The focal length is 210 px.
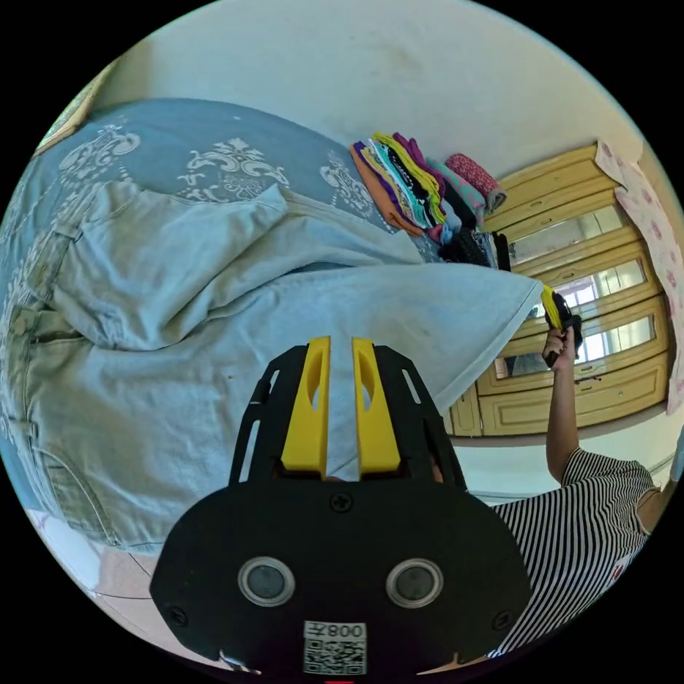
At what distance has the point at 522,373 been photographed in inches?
52.40

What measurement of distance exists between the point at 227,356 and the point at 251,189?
16.59 inches

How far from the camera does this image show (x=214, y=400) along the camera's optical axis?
257 mm

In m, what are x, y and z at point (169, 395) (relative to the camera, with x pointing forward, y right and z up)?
(0.215, -0.234, -0.071)

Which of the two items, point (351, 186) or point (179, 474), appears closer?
point (179, 474)

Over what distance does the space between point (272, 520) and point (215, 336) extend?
293 mm

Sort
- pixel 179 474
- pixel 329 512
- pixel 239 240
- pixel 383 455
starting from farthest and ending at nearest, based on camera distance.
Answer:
1. pixel 239 240
2. pixel 179 474
3. pixel 383 455
4. pixel 329 512

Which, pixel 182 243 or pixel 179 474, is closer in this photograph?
pixel 179 474

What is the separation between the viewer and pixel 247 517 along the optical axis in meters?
0.040

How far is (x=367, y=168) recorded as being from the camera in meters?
0.750

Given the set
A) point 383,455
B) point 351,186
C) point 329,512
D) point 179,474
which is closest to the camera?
point 329,512

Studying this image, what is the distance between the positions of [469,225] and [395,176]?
0.624 m

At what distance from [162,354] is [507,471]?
8.182ft

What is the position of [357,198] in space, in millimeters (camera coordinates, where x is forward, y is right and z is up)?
(700, 62, 562)

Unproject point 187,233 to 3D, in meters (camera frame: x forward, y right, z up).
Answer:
(0.281, -0.278, 0.199)

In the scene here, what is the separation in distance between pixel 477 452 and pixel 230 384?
2.237m

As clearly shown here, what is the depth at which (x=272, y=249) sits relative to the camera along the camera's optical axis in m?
0.383

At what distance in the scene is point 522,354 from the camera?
1.309 m

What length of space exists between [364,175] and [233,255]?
808 mm

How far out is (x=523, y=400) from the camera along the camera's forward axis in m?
1.317

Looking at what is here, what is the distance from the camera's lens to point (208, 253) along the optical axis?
288mm

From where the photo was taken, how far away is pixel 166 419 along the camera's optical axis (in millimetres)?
204

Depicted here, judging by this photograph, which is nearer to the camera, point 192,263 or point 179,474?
point 179,474
